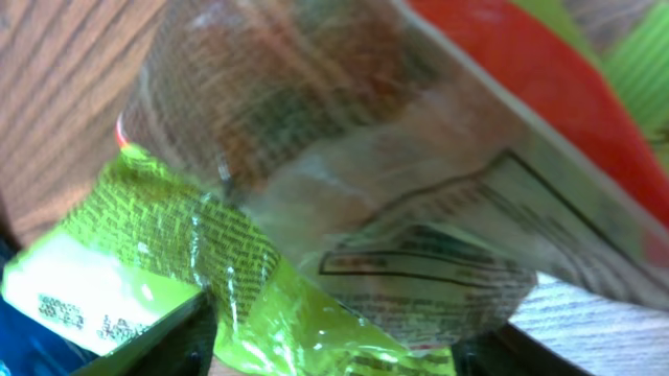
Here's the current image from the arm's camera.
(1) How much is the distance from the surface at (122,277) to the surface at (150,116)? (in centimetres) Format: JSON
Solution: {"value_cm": 4.6}
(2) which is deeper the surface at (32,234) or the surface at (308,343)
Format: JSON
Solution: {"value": "surface at (32,234)"}
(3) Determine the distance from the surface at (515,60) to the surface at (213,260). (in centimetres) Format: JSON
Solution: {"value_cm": 8.6}
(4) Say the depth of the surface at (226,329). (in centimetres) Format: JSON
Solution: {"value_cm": 8.9}
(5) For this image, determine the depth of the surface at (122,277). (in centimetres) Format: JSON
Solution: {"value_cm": 9.3}
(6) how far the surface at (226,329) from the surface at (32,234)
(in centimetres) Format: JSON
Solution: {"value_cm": 13.4}
